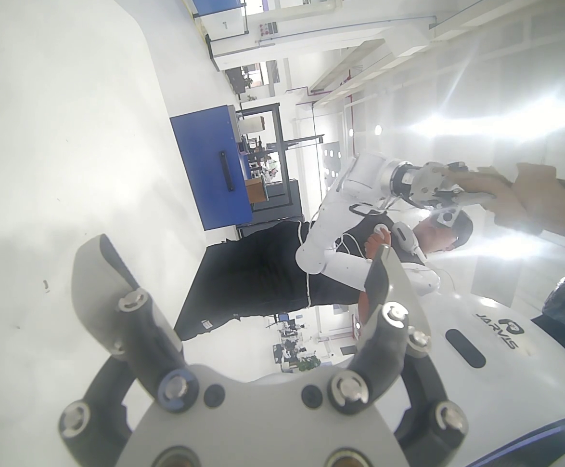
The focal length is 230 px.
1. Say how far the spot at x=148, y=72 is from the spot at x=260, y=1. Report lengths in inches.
253.0
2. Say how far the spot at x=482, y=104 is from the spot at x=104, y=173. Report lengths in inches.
223.8
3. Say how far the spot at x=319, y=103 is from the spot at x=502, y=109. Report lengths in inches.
180.7
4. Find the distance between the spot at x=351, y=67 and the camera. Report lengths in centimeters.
640.1
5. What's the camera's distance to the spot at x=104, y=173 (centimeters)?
29.6
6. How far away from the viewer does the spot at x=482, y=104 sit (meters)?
3.999
